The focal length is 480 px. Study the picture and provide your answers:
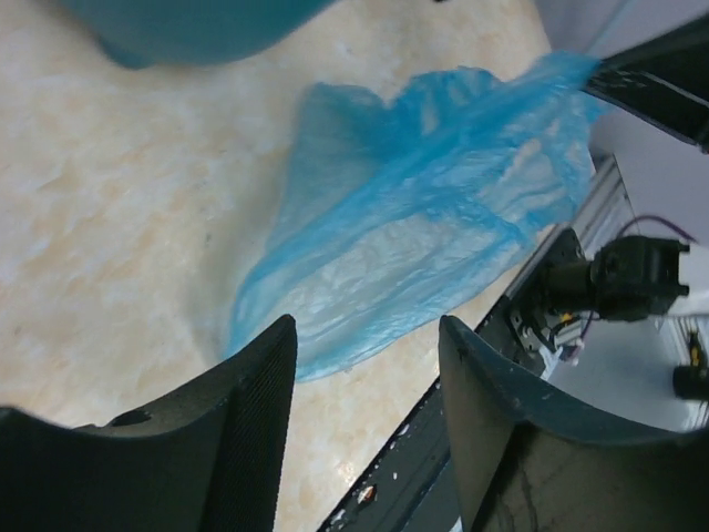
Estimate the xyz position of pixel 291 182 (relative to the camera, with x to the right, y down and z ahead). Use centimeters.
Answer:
(-4.9, -6.6, 38.1)

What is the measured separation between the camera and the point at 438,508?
1.453 feet

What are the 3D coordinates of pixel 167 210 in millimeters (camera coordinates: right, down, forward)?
(-123, -37, 319)

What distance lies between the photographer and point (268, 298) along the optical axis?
34.3cm

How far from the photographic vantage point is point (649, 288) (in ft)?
1.530

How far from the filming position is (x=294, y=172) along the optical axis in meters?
0.384

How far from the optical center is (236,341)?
338 millimetres

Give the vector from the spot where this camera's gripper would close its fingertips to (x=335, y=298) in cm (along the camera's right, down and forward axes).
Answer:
(-1.9, 0.5, 21.4)

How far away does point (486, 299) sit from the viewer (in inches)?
20.60

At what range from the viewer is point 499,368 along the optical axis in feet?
0.336

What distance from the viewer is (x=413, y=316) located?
1.275 ft

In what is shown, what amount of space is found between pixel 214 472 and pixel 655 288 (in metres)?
0.506

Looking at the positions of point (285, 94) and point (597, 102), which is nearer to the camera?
point (597, 102)

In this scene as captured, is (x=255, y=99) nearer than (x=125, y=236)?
No

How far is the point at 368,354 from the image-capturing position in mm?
387

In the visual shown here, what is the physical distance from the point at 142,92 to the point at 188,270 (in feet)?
0.396

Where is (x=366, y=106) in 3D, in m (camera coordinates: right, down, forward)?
(0.011, -0.143, 0.431)

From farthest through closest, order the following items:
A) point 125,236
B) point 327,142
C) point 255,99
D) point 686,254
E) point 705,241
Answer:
point 705,241 → point 686,254 → point 327,142 → point 255,99 → point 125,236

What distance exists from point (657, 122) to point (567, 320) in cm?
35.3

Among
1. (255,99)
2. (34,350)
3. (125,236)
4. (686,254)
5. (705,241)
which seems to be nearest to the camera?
(34,350)

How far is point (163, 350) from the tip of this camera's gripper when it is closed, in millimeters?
208

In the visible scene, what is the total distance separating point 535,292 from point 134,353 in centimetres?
44.7

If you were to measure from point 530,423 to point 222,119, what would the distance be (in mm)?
330

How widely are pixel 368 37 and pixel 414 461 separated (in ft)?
1.302

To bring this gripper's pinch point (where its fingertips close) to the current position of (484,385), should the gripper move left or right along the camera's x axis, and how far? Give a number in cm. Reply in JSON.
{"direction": "right", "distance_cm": 2.1}

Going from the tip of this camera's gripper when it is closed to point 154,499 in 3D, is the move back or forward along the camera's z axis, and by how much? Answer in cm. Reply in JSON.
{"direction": "back", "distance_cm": 9.3}

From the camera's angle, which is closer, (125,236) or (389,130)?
(125,236)
